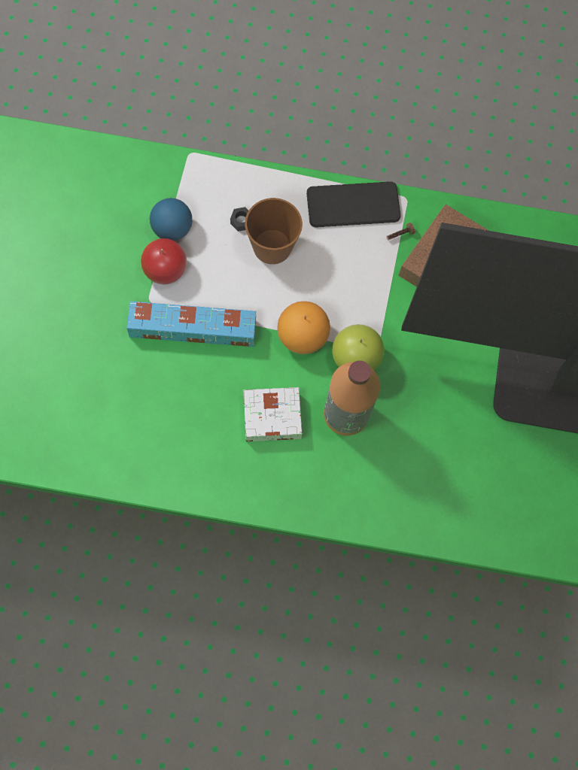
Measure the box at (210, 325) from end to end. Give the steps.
True size ≈ 19.1 cm
Edges: (128, 319), (255, 329)
Size in the image = sqrt((255 - 128)^2 + (329 - 319)^2) = 127 px
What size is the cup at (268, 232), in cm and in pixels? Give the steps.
True size ≈ 9.6 cm
Edges: (256, 256), (285, 201)
Size in the image = sqrt((285 - 256)^2 + (256 - 201)^2) = 62 px
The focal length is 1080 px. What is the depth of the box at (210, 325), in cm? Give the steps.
Depth = focal length * true size / size in the image = 1080 * 19.1 / 127 = 162.4 cm
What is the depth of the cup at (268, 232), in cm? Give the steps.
Depth = focal length * true size / size in the image = 1080 * 9.6 / 62 = 167.2 cm
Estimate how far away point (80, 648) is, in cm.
223.0
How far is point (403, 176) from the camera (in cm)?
260.1
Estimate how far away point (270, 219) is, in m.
1.691
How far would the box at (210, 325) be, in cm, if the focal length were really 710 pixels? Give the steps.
Depth = focal length * true size / size in the image = 710 * 19.1 / 127 = 106.8 cm
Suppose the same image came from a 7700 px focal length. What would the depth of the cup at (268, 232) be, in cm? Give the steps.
Depth = focal length * true size / size in the image = 7700 * 9.6 / 62 = 1192.3 cm
